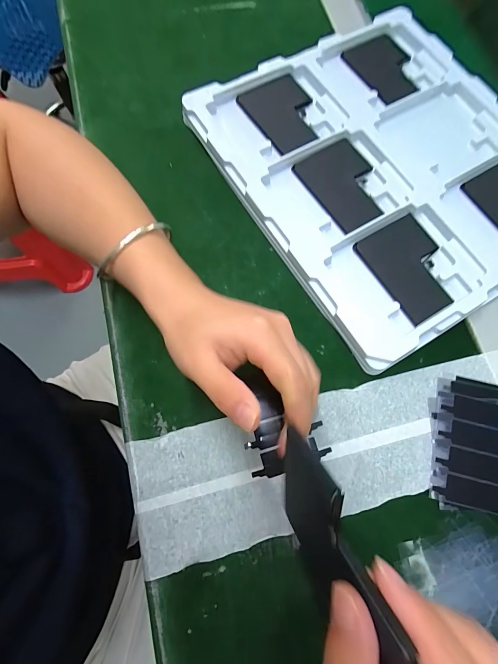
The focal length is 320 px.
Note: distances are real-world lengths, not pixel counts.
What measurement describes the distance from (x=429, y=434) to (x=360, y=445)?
5.7 centimetres

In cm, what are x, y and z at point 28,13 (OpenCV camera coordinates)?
(-49.6, -72.1, 87.3)

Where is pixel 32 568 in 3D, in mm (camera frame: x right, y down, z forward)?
(-147, 166, 218)

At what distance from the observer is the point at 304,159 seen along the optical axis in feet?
1.06

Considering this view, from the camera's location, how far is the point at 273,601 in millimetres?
195

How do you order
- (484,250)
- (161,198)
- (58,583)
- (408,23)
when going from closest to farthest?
(58,583) < (484,250) < (161,198) < (408,23)

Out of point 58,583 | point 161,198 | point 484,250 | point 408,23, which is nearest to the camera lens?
point 58,583

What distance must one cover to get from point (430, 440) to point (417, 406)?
0.03 m

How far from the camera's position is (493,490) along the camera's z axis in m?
0.21

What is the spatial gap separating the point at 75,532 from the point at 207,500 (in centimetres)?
13.9

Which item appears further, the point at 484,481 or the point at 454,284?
the point at 454,284

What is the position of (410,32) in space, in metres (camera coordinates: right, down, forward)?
(0.189, -0.337, 0.384)

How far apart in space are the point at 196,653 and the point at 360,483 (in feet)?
0.51

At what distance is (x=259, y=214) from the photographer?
29.7 cm

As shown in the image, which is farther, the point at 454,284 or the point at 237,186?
the point at 237,186

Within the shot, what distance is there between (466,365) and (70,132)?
1.201 ft

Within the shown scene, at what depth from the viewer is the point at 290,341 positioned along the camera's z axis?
18.9 cm

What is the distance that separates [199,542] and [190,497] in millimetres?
31

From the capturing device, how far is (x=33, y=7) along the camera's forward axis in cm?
86.5

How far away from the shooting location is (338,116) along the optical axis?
0.33 metres

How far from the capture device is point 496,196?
29.9 centimetres

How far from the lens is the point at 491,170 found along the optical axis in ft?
1.00

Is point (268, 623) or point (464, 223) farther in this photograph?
point (464, 223)
